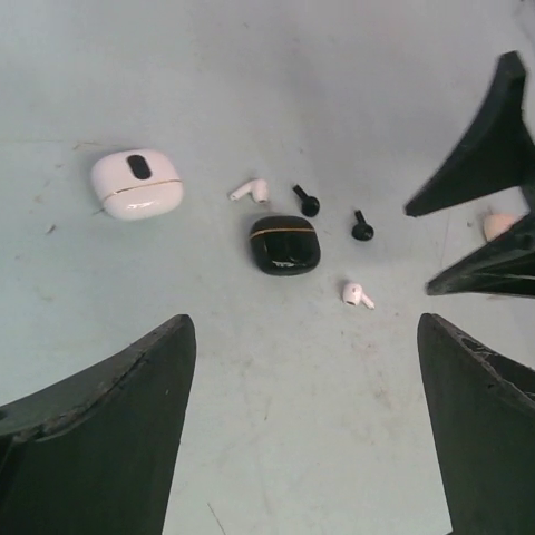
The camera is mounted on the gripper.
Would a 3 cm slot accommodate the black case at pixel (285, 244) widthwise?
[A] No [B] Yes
A
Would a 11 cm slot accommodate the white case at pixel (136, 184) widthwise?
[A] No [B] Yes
B
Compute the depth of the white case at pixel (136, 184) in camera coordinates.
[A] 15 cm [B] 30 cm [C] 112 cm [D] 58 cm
B
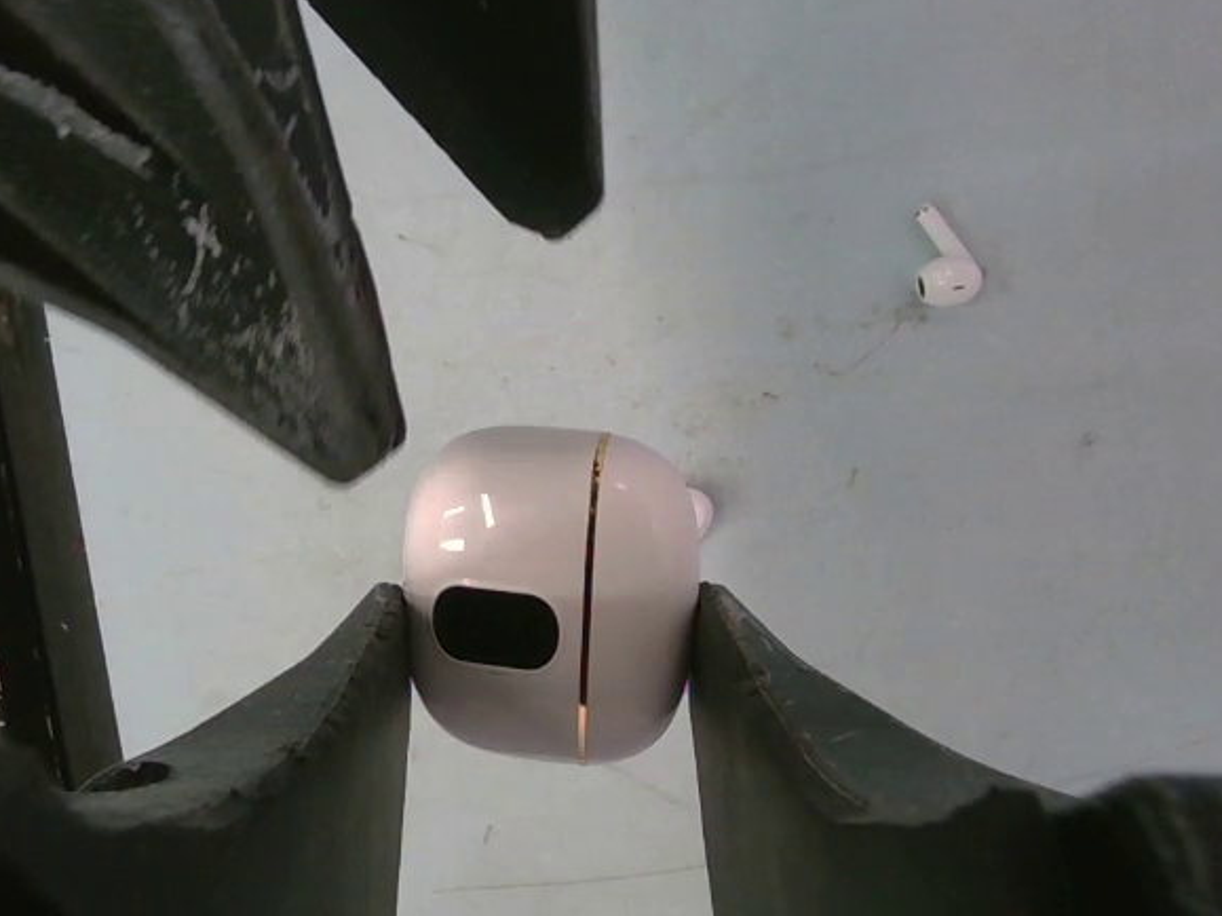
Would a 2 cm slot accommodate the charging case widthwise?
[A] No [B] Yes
A
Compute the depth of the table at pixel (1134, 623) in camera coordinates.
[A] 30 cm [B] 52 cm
A
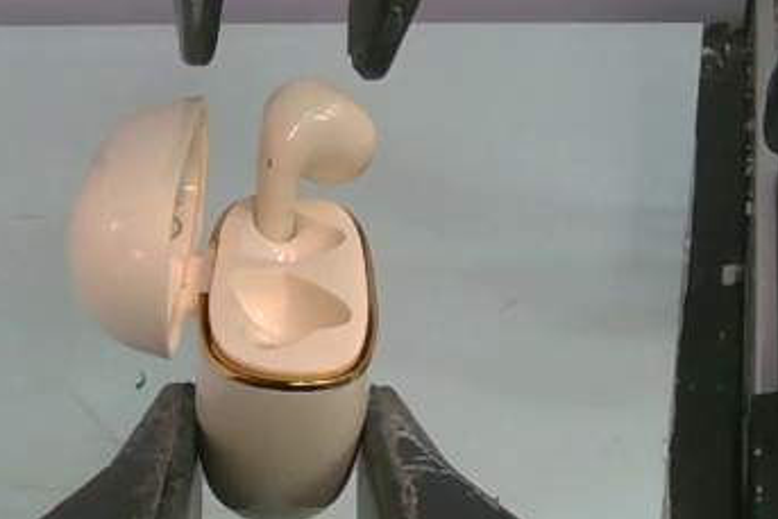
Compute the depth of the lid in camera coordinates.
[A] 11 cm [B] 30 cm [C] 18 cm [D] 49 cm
A
